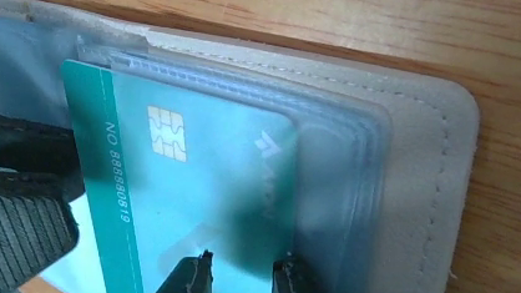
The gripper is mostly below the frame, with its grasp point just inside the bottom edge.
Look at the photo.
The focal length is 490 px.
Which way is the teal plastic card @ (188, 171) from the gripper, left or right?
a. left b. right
a

